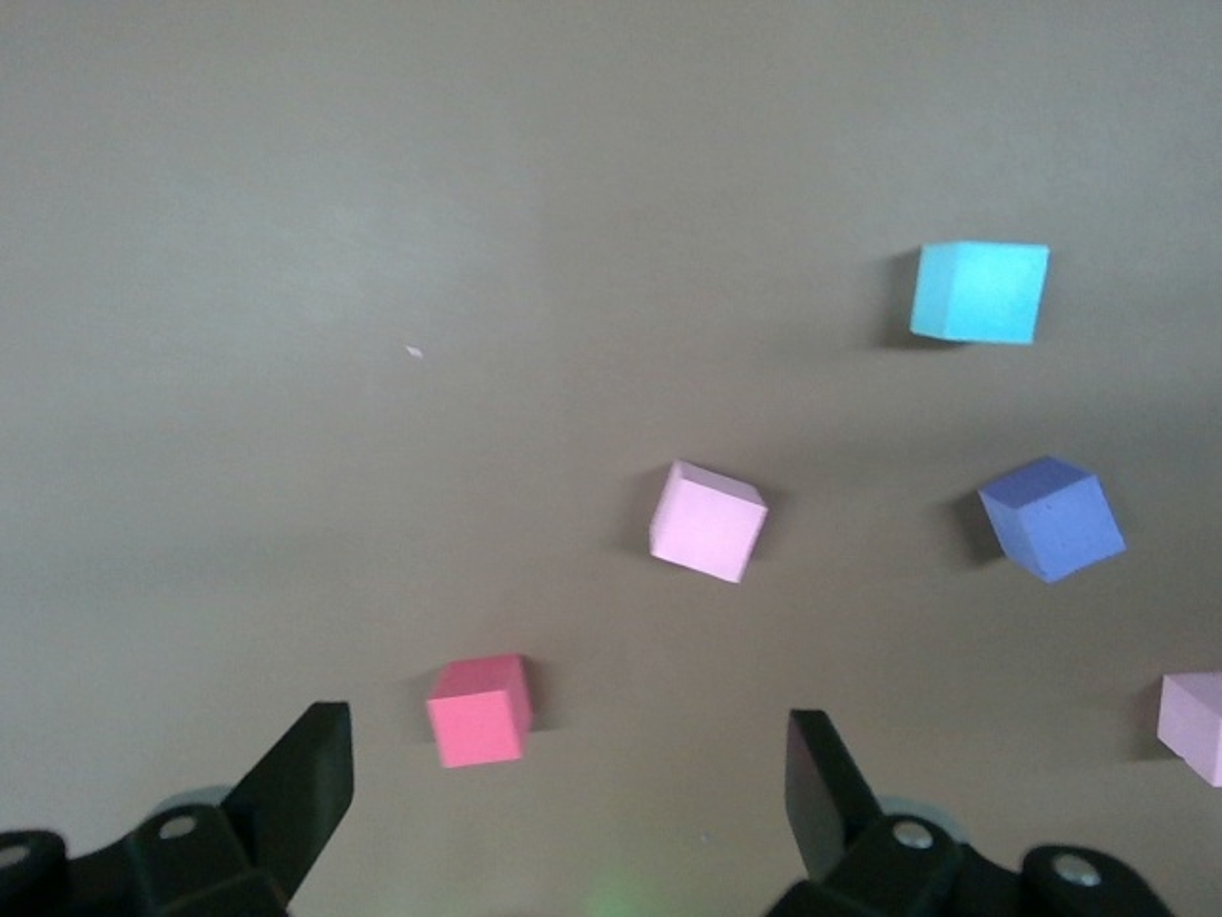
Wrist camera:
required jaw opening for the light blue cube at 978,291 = 8.0cm
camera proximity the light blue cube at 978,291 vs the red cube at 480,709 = the light blue cube
